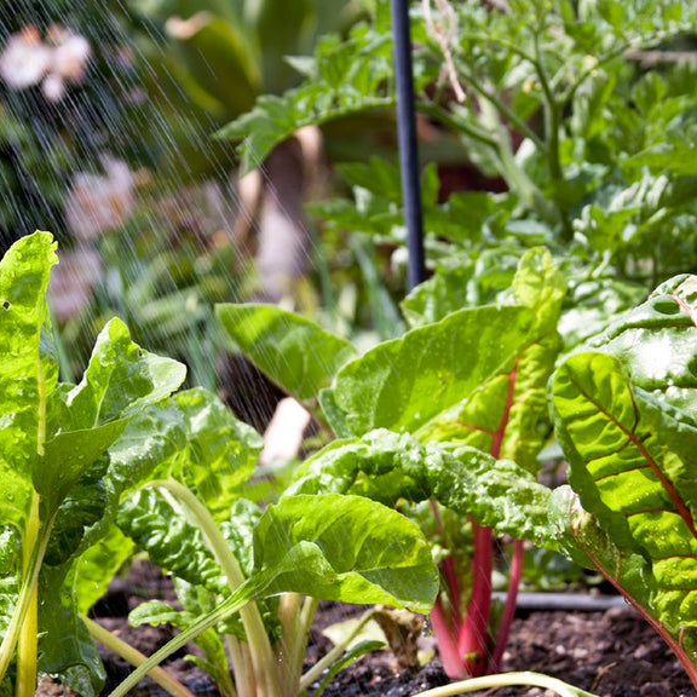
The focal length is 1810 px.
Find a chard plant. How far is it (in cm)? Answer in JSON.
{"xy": [449, 409], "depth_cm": 151.9}
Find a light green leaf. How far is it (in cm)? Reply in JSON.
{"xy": [670, 500], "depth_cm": 121.4}
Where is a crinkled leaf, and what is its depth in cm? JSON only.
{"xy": [3, 384], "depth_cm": 125.5}
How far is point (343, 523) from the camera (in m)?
1.28
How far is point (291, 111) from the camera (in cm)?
178.6
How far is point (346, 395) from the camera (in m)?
1.49
